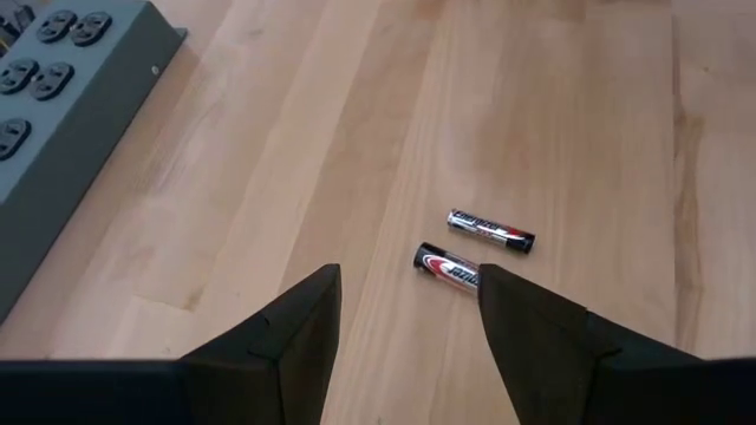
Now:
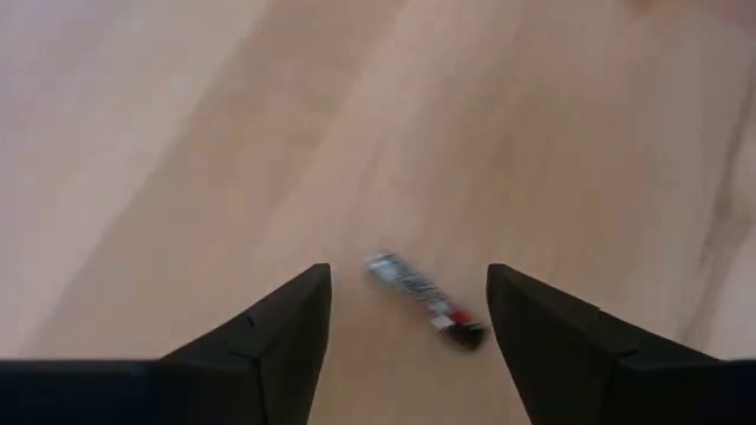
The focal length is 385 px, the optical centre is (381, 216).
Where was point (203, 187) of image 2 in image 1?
[329, 215]
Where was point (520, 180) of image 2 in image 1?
[517, 151]
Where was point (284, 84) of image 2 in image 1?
[357, 146]
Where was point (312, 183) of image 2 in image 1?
[390, 193]
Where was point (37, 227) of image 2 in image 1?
[246, 264]
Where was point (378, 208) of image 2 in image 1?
[434, 195]
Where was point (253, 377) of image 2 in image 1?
on the gripper
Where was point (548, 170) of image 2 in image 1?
[534, 140]
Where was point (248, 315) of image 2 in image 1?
on the gripper
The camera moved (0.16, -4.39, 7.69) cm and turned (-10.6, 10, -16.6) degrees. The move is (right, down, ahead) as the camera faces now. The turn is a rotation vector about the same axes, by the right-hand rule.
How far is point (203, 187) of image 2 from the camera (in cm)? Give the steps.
Match in image 1: (329, 215)
Lens distortion: small
Corrected for the turn = (329, 215) rotated by (10.6, -10, 16.6) degrees = (270, 116)
Disparity in y = 116 − 187 = -71 px
Pixels from centre = 116 − 216 = -100 px
Depth = (focal length × move down − pixels from centre × move ahead) / disparity = (385 × (-4.39) − (-100) × 7.69) / (-71) = (-1690.15 − (-769)) / (-71) = -921.15 / (-71) = 13.0 cm
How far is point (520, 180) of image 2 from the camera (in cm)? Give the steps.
Match in image 1: (517, 151)
Lens distortion: small
Corrected for the turn = (517, 151) rotated by (10.6, -10, 16.6) degrees = (472, 113)
Disparity in y = 113 − 180 = -67 px
Pixels from centre = 113 − 216 = -103 px
Depth = (focal length × move down − pixels from centre × move ahead) / disparity = (385 × (-4.39) − (-103) × 7.69) / (-67) = (-1690.15 − (-792.07)) / (-67) = -898.08 / (-67) = 13.4 cm
